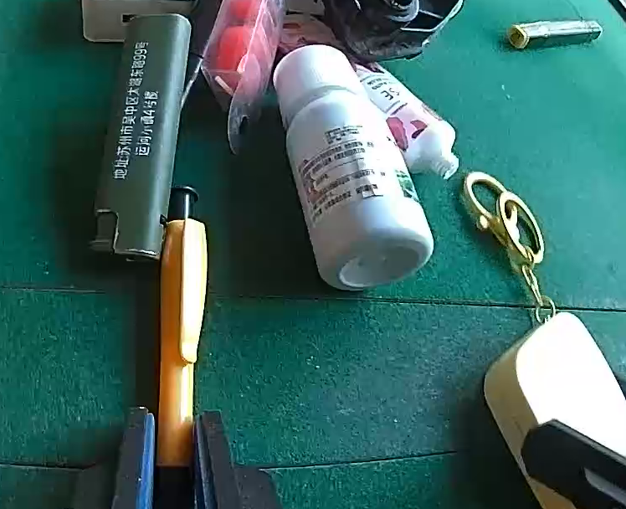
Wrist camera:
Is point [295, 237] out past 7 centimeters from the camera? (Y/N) Y.
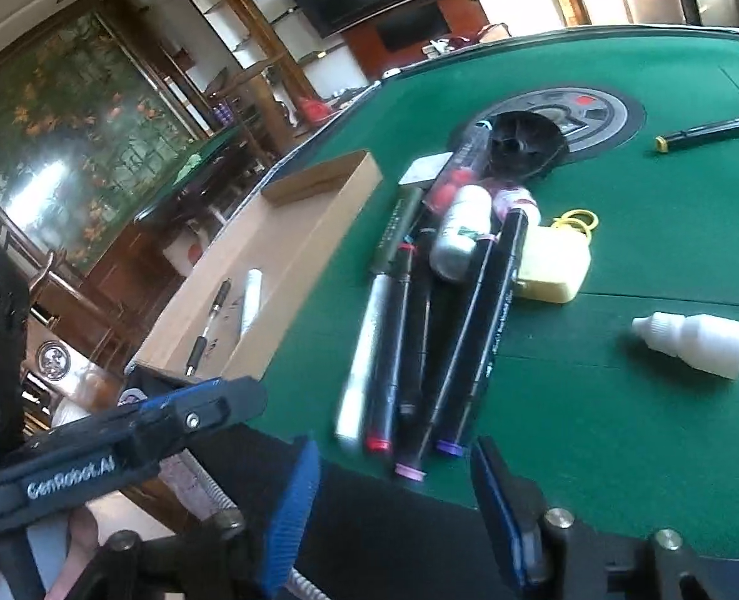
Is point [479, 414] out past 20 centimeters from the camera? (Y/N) N.
